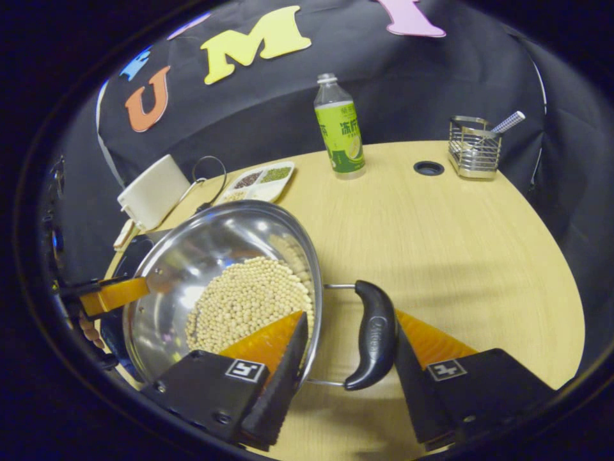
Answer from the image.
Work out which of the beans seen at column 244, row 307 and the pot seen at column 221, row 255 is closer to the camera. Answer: Should be the beans.
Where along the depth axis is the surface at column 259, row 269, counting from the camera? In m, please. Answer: Estimated at 0.248m.
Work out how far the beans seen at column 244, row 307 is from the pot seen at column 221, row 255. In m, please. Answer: Straight line: 0.089m.
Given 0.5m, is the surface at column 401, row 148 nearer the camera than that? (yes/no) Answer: yes
